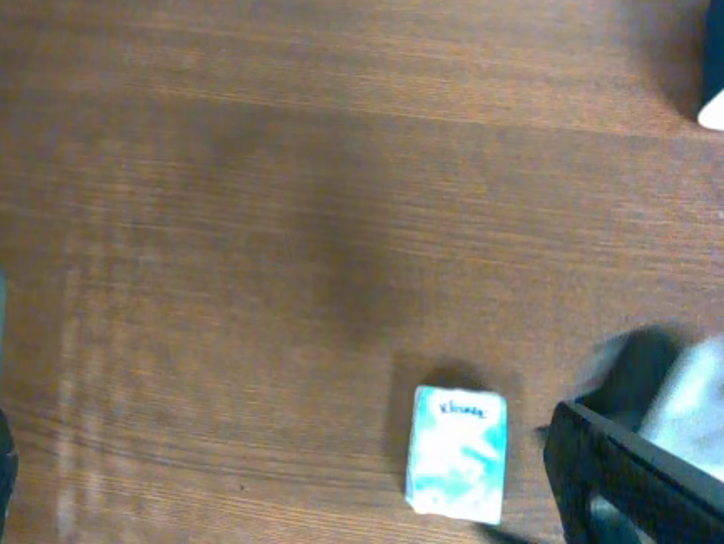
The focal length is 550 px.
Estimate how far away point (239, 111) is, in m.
0.422
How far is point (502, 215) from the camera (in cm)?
38.9
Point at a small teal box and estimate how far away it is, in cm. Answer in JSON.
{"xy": [455, 476], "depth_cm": 33.1}
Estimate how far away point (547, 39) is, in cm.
41.4
